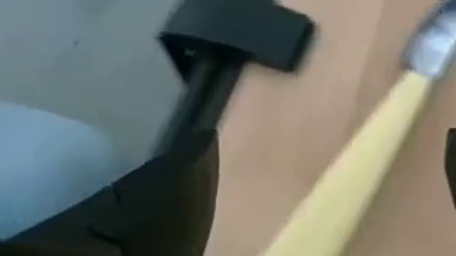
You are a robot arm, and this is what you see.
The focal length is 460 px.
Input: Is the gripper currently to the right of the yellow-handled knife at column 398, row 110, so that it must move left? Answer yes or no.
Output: no
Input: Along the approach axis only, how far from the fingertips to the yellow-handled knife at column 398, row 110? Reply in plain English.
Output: 1.8 in in the pointing direction.
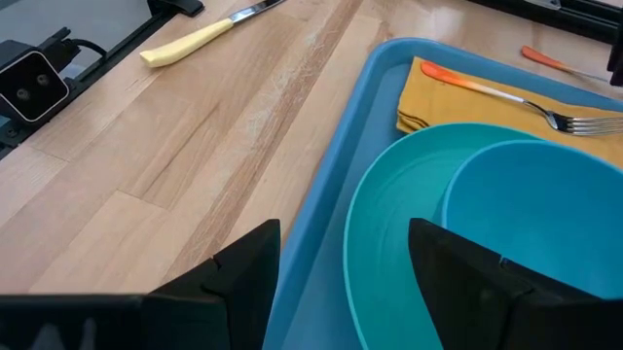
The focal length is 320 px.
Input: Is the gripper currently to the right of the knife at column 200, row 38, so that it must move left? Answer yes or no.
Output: yes
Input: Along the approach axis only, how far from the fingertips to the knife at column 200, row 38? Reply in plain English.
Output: 10.2 in in the pointing direction.
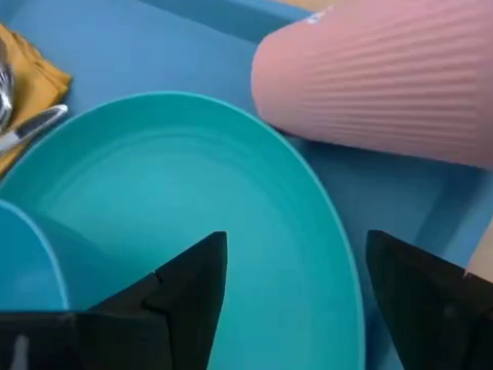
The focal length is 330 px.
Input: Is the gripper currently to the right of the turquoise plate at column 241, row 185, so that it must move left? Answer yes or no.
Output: yes
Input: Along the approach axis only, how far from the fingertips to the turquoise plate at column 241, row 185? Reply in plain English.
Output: 3.6 in in the pointing direction.
